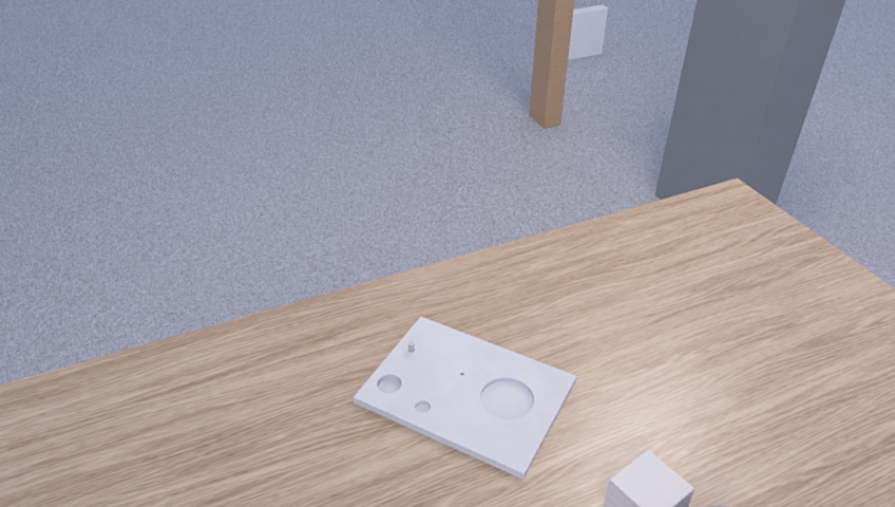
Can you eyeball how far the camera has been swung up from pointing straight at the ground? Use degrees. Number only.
52
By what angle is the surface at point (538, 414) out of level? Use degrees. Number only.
0
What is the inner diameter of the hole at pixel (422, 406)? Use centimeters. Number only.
1.5
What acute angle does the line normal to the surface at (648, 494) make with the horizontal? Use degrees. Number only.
90
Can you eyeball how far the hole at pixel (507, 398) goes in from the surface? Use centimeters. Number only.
0.5
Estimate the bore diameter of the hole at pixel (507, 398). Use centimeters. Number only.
5.1
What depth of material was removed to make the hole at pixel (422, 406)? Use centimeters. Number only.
0.4
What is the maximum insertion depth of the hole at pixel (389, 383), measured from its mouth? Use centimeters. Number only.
0.7
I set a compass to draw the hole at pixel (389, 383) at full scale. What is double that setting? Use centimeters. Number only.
2.4
